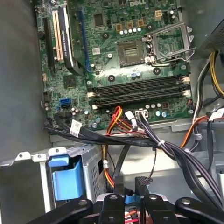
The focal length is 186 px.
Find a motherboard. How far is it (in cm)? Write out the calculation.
Position in the image: (123, 61)
Edge pixels: (41, 66), (185, 57)
Apparent size = √((185 − 41)² + (66 − 57)²) = 144 px
Actual size ≈ 24.0 cm
Distance = focal length × actual size ÷ apparent size = 186 × 24.0 ÷ 144 = 31.0 cm
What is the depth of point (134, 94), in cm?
29.6
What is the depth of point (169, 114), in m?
0.296
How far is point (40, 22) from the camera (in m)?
0.326
